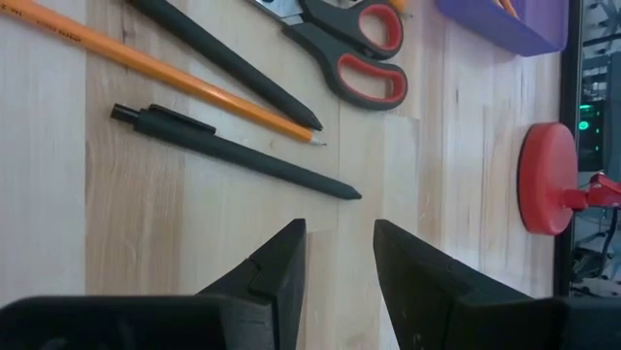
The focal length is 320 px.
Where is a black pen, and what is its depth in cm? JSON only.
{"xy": [158, 122], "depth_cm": 13.2}
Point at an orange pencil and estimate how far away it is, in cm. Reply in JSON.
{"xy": [126, 58], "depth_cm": 12.7}
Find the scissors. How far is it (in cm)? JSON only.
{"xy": [322, 25], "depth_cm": 18.4}
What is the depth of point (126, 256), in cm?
13.2
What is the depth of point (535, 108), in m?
0.412
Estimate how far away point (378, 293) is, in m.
0.231
